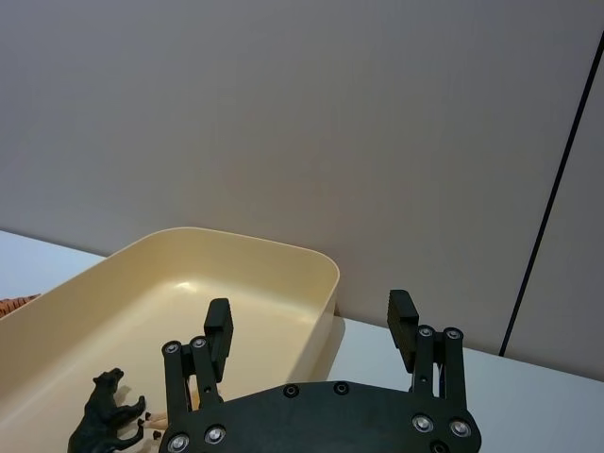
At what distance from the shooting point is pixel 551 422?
32.1 centimetres

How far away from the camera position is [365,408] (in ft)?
0.357

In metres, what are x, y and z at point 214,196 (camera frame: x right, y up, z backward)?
(-0.102, 0.036, -0.442)

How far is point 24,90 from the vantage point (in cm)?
47.3

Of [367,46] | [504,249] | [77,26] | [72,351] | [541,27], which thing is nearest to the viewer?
[541,27]

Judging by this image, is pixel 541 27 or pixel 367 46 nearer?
pixel 541 27

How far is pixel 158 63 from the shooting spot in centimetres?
39.0

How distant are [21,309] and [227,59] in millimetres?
295

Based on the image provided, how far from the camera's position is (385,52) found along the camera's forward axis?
30.8cm

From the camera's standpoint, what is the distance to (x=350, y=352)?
0.391 m

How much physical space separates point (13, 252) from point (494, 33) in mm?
664

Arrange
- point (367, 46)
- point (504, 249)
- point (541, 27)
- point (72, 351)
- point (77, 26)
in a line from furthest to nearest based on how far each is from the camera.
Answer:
1. point (77, 26)
2. point (72, 351)
3. point (504, 249)
4. point (367, 46)
5. point (541, 27)

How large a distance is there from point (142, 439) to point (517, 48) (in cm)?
42.3

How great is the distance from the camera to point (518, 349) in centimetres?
37.7

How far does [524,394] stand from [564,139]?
233 mm

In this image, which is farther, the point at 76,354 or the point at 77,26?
the point at 77,26

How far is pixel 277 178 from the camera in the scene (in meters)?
0.399

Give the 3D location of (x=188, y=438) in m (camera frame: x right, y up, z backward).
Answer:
(-0.032, -0.060, -0.104)

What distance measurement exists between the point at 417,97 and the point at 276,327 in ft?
0.909

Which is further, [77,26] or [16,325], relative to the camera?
[77,26]

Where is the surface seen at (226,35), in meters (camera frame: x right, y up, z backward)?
(-0.070, 0.181, -0.350)

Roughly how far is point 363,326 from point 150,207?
31.0 cm

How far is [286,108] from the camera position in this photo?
36.0 centimetres
